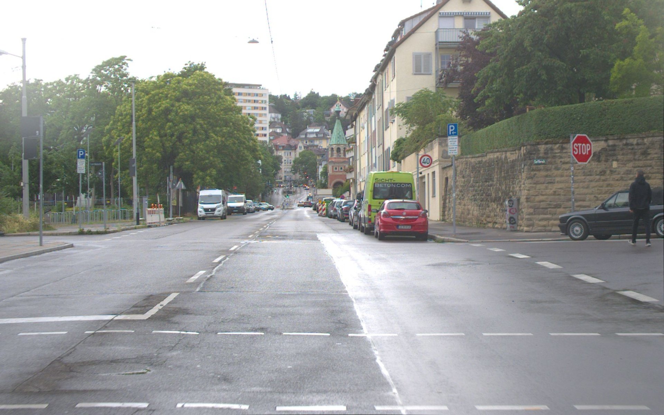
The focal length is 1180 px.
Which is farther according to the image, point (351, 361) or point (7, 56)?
point (7, 56)

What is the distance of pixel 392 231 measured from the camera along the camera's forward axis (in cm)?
3999

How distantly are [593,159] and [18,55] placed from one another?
1346 inches

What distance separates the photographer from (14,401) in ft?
28.9

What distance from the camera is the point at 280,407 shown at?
8.54 m

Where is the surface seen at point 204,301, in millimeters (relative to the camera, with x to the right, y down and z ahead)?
(-1740, 1352, 16489)

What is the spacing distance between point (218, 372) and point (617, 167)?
29.5 meters

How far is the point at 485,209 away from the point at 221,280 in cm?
3174

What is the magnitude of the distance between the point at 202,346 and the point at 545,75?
31.2m

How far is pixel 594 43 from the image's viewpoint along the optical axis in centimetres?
4080

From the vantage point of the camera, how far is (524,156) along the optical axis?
43.1m

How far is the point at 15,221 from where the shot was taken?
58.2 metres

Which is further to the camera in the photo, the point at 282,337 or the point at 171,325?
the point at 171,325

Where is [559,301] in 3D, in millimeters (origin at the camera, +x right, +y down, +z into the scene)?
(3213, 1361, 16579)

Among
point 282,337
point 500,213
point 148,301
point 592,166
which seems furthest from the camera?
point 500,213

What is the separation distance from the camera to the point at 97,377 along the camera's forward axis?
32.5ft

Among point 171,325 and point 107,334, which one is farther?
point 171,325

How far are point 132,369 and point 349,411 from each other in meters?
2.65

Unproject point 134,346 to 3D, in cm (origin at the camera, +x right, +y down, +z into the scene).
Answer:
(-192, 140, 1163)

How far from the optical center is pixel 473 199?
54920 millimetres

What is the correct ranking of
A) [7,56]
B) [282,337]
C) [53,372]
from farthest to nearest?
[7,56] → [282,337] → [53,372]

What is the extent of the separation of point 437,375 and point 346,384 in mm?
883

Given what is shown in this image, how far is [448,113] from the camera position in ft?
221
